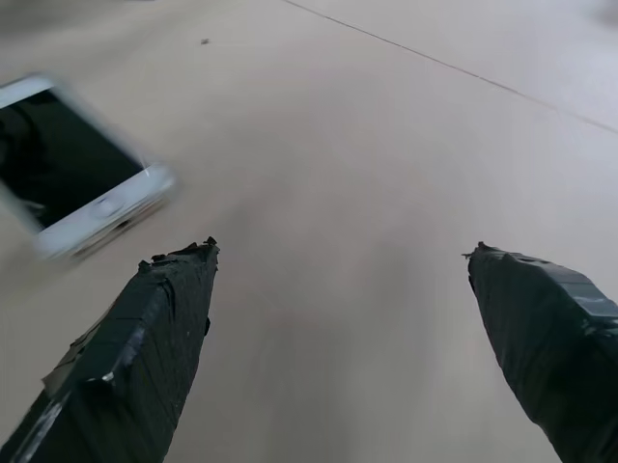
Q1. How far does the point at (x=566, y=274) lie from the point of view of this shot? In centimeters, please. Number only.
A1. 7.2

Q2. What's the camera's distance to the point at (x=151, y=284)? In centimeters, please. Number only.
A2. 6.9

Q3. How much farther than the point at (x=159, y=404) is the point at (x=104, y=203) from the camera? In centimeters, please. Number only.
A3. 9.3

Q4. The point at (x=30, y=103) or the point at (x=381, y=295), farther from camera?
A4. point at (x=30, y=103)

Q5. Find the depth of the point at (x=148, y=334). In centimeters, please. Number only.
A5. 6.0

